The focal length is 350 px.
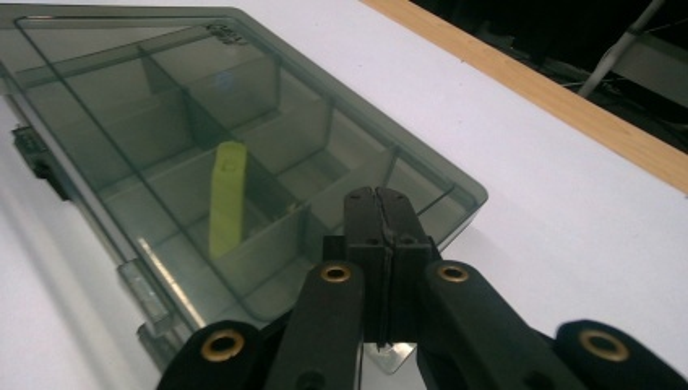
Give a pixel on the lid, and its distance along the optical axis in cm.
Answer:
(163, 129), 18.8 cm

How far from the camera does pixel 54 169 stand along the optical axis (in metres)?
0.16

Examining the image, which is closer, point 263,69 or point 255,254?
point 255,254

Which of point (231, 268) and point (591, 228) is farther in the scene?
point (591, 228)

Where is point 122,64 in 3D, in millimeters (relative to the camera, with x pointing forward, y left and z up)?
(191, 120, 72)

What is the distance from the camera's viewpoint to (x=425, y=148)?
0.18 metres

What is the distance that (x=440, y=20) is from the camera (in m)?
0.42

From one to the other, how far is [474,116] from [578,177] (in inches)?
3.35

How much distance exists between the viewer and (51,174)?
16.0 centimetres

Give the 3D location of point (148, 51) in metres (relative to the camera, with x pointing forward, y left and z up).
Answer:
(0.193, 0.107, 0.080)

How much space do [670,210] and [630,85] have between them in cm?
176.7

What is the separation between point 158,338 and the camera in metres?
0.11

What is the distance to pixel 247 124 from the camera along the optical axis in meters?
0.23

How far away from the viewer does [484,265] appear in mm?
191

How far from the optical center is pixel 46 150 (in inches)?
6.01

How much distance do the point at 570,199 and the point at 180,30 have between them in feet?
0.88

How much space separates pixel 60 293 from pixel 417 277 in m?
0.16

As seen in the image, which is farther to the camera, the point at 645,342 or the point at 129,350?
the point at 645,342
